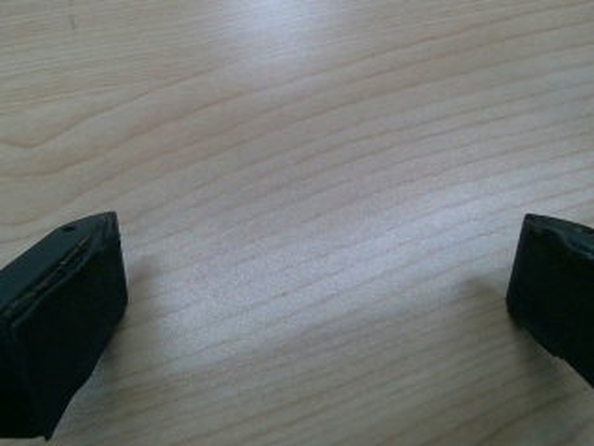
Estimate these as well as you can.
distance to point 203,110 minus distance to point 463,409:
3.0 centimetres
distance camera to point 570,270:
7.3 centimetres
range to point 232,233:
10.2 centimetres
